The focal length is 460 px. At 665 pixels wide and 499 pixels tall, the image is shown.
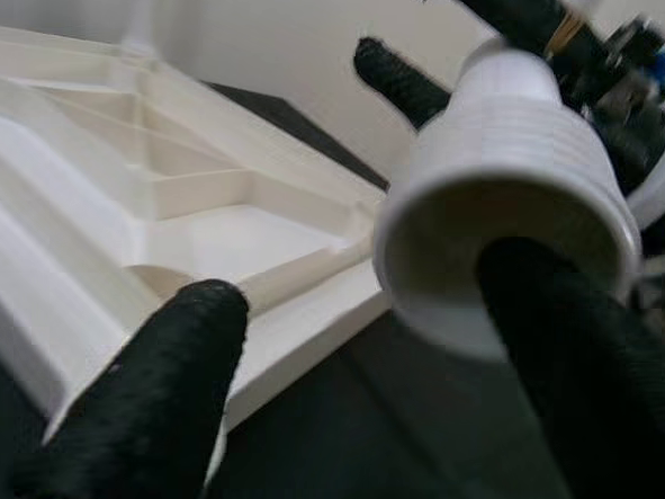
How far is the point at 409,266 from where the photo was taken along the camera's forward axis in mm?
109

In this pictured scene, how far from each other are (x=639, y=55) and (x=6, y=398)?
278 millimetres

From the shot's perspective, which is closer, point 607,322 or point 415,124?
point 607,322

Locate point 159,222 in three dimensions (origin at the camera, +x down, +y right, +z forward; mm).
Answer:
(-18, -116, 312)

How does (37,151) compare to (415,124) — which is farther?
(37,151)

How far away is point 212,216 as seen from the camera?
34.5 cm

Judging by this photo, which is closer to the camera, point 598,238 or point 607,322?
point 607,322

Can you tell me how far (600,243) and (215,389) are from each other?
76mm

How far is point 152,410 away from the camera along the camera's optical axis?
63 mm

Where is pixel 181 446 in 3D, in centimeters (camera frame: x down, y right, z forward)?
(2.8, -2.2, 6.6)

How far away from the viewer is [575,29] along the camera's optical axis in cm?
16.6

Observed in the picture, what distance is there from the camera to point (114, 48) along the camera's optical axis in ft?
1.647

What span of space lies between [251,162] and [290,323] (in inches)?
8.55

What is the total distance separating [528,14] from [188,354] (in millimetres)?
166

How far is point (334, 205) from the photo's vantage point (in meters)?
0.393

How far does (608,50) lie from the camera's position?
173 mm

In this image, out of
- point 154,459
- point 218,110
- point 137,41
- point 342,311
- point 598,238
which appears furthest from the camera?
point 137,41

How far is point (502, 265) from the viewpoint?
9.1cm

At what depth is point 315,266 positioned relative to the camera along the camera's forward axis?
0.282 metres

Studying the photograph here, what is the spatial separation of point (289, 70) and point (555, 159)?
2.612 feet

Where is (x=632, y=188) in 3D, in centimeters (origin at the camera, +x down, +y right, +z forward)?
(-2.3, 11.3, 17.0)

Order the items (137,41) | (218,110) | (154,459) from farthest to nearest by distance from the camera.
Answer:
(137,41), (218,110), (154,459)
